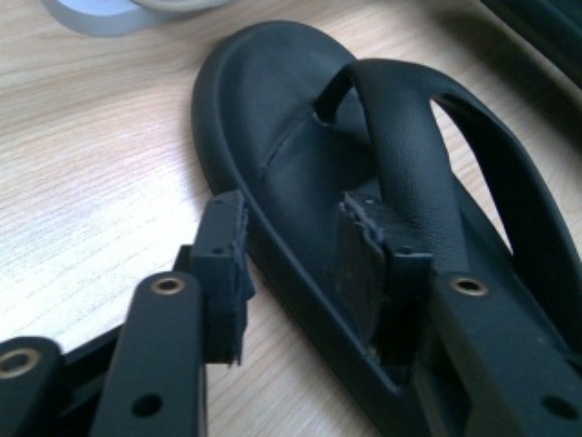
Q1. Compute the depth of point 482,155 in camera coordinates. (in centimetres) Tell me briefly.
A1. From the lens, point 482,155 is about 19 cm away.

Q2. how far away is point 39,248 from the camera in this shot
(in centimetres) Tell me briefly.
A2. The distance between the lens and point 39,248 is 13 cm.

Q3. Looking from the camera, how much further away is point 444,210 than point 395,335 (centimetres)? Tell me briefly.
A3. Measured from the camera, point 444,210 sits behind point 395,335 by 5 cm.

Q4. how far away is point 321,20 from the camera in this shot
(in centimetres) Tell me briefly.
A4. Measured from the camera, point 321,20 is 25 cm away.

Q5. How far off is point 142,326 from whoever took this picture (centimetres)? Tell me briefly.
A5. The depth of point 142,326 is 6 cm.

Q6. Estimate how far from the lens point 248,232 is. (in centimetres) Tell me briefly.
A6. Seen from the camera, point 248,232 lies at a depth of 16 cm.

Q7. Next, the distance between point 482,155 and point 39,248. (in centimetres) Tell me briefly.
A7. Point 482,155 and point 39,248 are 19 cm apart.

